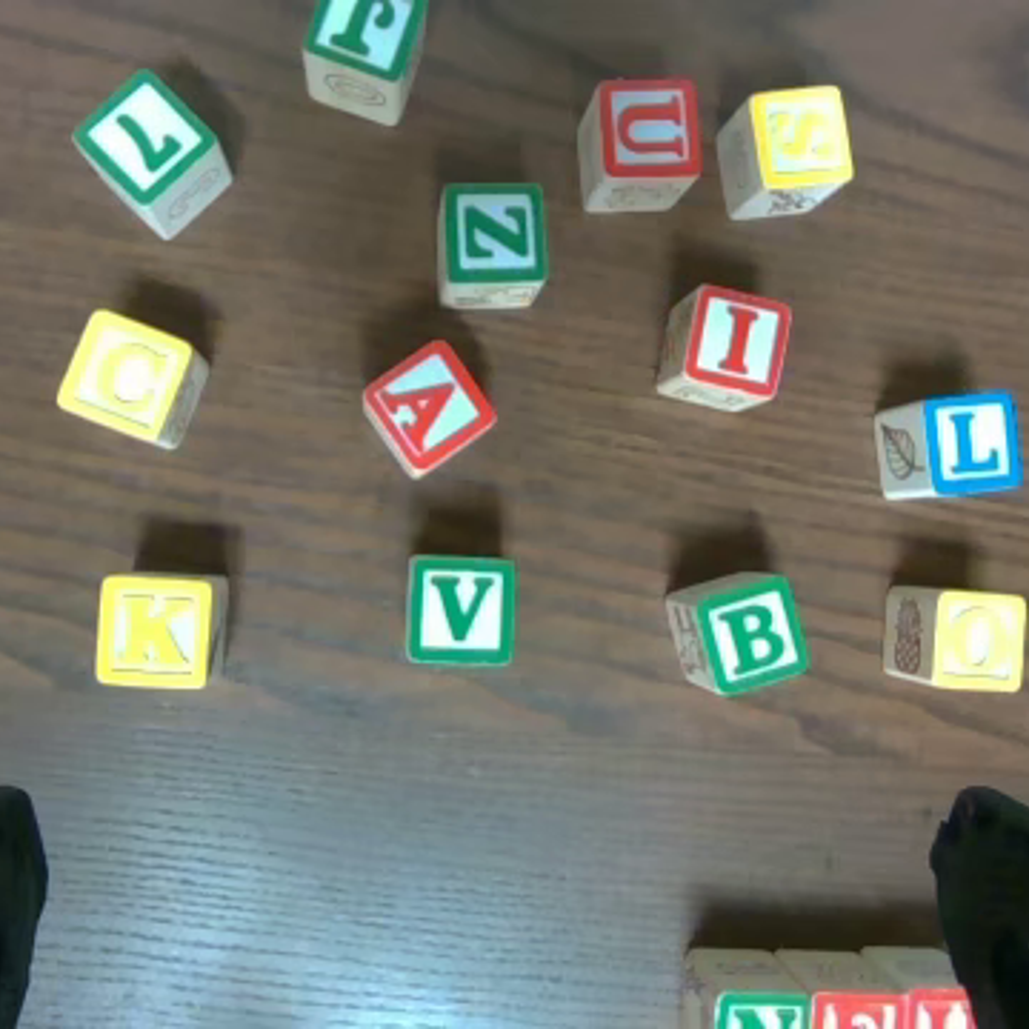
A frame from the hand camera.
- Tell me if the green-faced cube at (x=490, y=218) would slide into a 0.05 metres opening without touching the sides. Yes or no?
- Yes
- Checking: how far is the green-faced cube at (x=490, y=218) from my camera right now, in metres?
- About 0.273 metres
